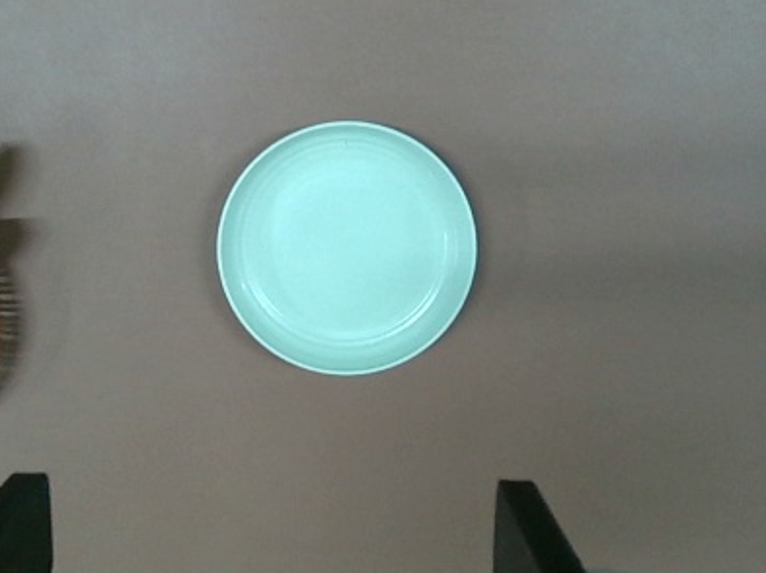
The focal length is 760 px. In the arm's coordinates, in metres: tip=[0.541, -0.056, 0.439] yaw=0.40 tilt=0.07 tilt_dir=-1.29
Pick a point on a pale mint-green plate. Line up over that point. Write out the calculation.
Pale mint-green plate: at (347, 229)
Spot straight below the gripper: (313, 232)
Error right in the picture ≈ 0.027 m
Error up in the picture ≈ 0.003 m
Picture right, in the arm's axes = (cos(yaw), sin(yaw)) = (cos(0.40), sin(0.40)) = (0.921, 0.389)
Picture up, in the arm's axes = (-sin(yaw), cos(yaw)) = (-0.389, 0.921)
Move = error right * picture right + error up * picture up = 0.027 * (0.921, 0.389) + 0.003 * (-0.389, 0.921) = (0.024, 0.013) m
Goal = tip + move = (0.541, -0.056) + (0.024, 0.013) = (0.565, -0.043) m
Length of the move = sqrt(0.024^2 + 0.013^2) = 0.027 m
Lined up already (within 0.02 m)? 0.027 >= 0.02, so no
